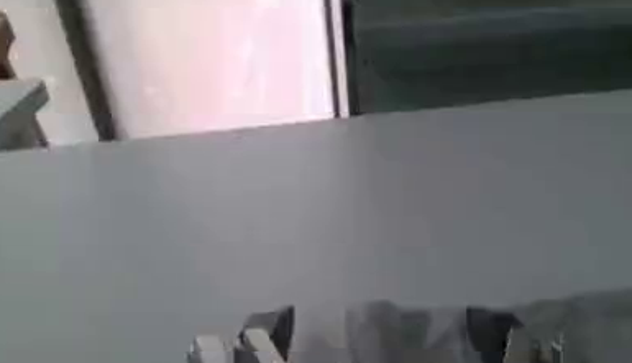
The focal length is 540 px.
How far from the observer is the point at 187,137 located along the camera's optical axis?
0.441 meters

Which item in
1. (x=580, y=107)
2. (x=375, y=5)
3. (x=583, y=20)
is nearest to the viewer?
(x=580, y=107)

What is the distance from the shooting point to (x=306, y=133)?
42.6 centimetres

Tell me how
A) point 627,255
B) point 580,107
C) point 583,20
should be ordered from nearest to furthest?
point 627,255 → point 580,107 → point 583,20

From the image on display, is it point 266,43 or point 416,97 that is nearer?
point 416,97

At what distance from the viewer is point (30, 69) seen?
5.317 feet

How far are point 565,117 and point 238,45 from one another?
125.3 cm

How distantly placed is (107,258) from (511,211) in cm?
22.9

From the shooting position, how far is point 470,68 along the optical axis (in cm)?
133.1

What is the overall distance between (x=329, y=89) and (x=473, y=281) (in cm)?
137.5

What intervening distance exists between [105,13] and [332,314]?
4.915 ft

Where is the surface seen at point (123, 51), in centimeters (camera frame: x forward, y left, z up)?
(157.2, 54.1, 36.7)

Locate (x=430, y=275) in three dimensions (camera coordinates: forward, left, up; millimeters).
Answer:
(263, -57, -46)

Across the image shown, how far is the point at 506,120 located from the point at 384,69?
37.29 inches

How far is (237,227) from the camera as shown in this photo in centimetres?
31.9

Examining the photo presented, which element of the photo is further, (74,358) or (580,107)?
(580,107)

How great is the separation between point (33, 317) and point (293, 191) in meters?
0.158

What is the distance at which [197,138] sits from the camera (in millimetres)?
437

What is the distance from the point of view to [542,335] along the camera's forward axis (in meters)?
0.221

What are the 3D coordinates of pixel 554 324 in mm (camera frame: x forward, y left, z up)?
(225, -102, -61)

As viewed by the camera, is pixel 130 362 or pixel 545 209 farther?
pixel 545 209

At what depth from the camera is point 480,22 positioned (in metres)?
0.927

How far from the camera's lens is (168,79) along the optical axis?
1603mm
